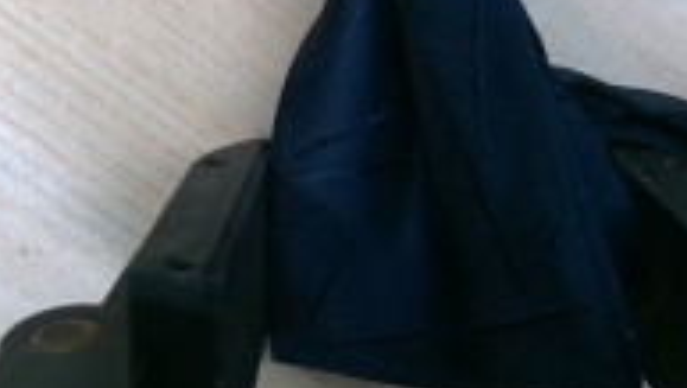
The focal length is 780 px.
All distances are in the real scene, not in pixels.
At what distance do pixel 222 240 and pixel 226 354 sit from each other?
0.034 ft

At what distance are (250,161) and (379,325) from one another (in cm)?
2.4

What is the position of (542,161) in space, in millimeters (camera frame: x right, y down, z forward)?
(20, -3, 78)

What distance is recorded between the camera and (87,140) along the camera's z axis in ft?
0.37

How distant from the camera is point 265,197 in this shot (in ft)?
0.29

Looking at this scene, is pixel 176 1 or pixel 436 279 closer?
pixel 436 279

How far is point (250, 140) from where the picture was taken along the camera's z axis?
0.11 meters

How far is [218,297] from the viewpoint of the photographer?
68mm

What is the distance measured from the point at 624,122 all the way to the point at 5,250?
88 mm

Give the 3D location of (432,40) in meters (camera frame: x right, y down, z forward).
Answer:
(0.009, -0.016, 0.079)

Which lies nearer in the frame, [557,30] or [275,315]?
[275,315]

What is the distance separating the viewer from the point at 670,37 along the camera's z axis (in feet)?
0.39

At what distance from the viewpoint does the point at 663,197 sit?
79mm

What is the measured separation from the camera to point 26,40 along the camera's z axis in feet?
0.36

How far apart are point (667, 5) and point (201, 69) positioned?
0.07 m

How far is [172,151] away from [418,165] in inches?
1.73

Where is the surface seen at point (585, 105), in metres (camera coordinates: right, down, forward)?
(0.033, -0.012, 0.104)

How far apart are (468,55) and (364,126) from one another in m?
0.01

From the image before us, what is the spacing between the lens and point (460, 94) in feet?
0.26

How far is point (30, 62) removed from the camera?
109 mm

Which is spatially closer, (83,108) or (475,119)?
(475,119)
